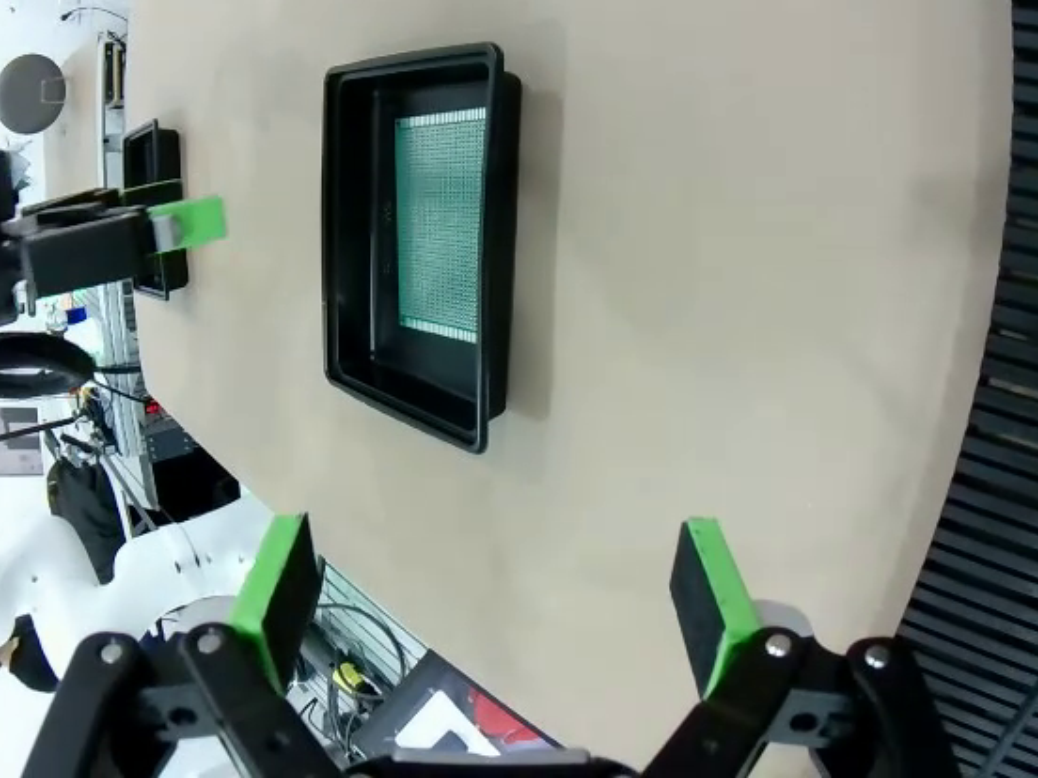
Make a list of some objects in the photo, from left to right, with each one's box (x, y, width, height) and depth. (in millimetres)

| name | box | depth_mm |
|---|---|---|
| black plastic tray | [122, 120, 66, 179] | 677 |
| black plastic tray | [322, 43, 199, 410] | 355 |
| green perforated board | [395, 107, 92, 235] | 345 |

